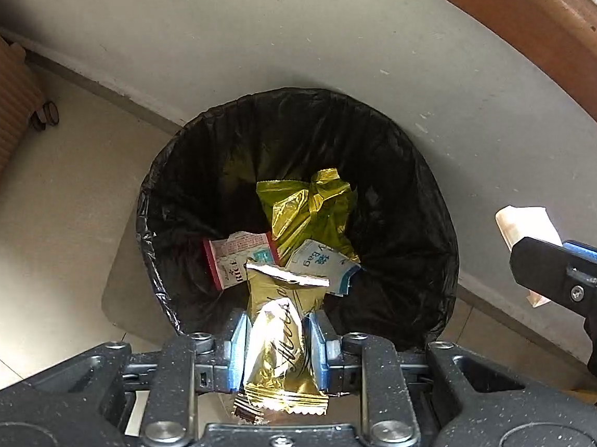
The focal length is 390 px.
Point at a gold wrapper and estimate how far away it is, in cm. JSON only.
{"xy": [313, 208], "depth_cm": 43.2}
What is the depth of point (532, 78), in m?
0.204
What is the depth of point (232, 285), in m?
0.453
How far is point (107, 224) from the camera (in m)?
0.694
